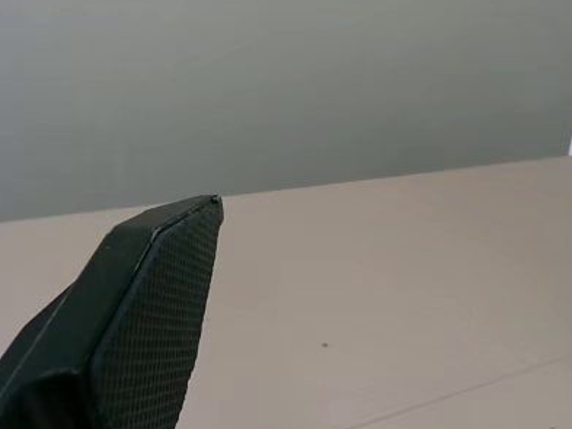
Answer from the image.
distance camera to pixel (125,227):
3.3 inches
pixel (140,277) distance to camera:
2.9 inches
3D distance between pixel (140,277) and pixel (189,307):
0.7 inches
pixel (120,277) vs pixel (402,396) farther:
Pixel (402,396)
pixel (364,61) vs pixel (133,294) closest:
Pixel (133,294)
